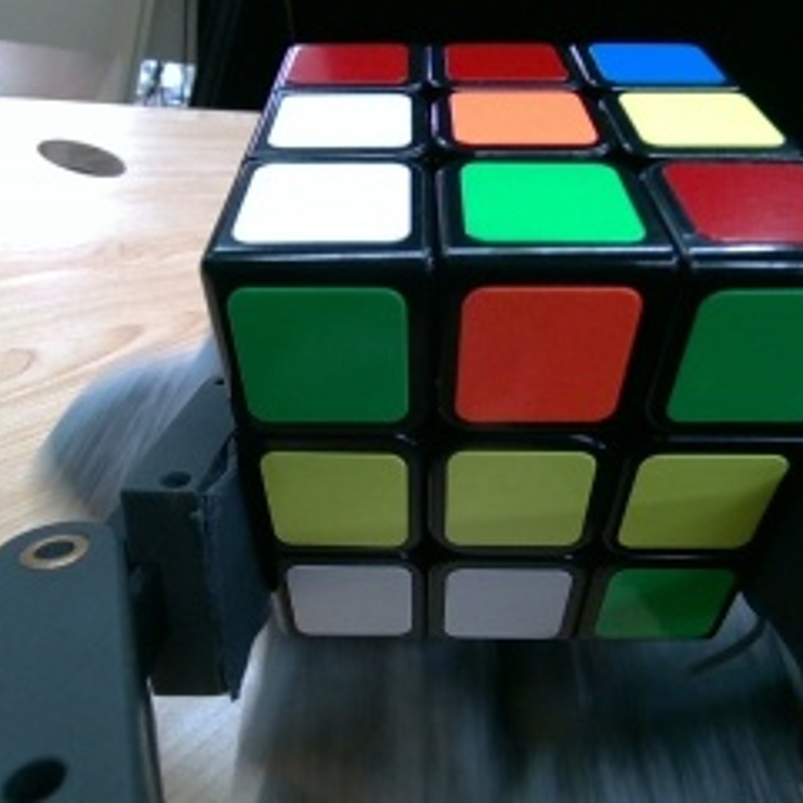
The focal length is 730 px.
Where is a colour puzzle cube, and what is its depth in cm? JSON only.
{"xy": [553, 279], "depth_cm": 6.5}
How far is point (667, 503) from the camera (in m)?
0.083
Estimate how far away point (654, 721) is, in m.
0.116
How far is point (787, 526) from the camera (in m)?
0.082
